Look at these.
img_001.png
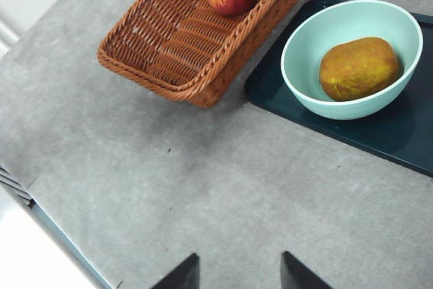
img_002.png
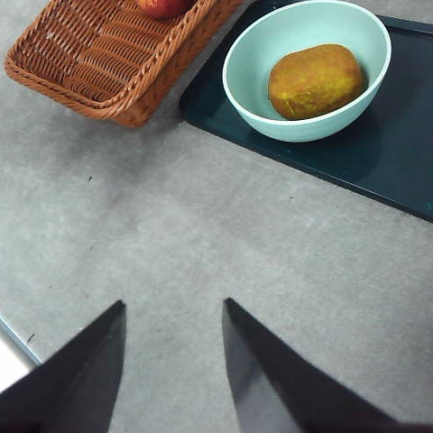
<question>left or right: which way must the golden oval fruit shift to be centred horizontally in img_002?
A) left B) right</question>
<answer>A</answer>
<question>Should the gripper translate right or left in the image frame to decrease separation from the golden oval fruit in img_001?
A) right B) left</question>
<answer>A</answer>
